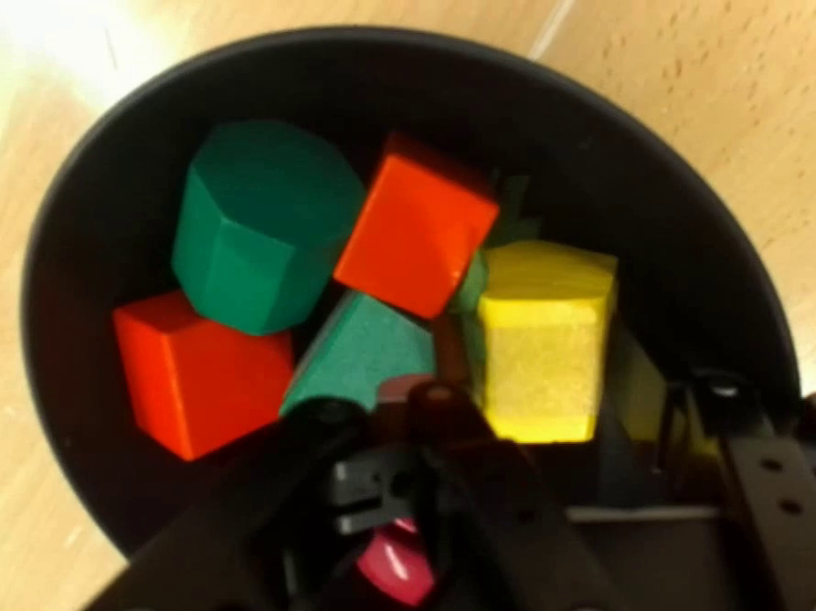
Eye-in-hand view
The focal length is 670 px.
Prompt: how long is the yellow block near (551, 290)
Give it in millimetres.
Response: 50 mm

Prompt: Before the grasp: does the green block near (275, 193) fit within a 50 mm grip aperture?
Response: yes

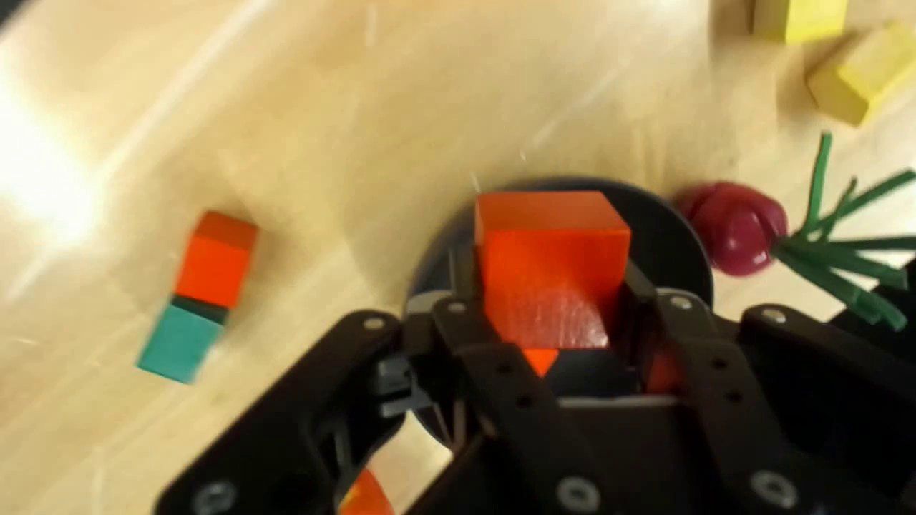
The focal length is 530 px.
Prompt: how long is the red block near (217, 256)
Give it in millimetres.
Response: 43 mm

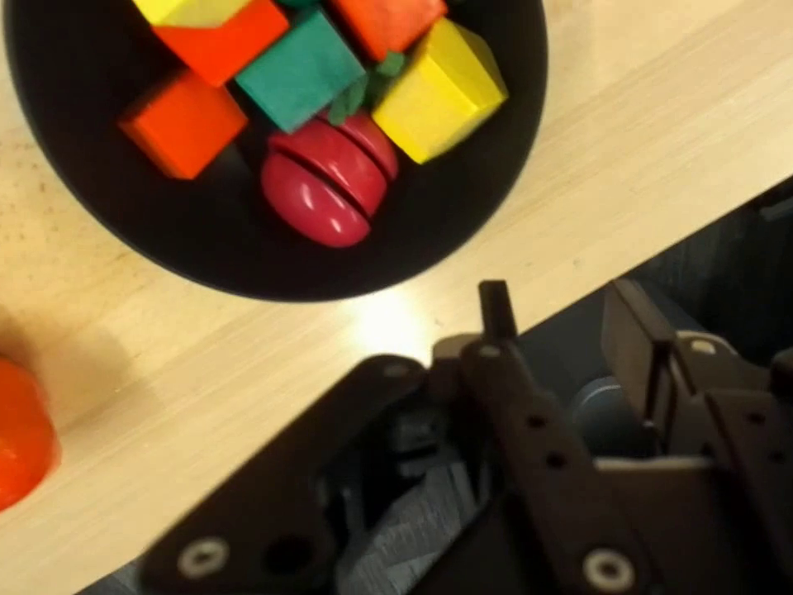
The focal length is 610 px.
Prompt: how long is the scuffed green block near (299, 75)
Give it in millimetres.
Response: 39 mm

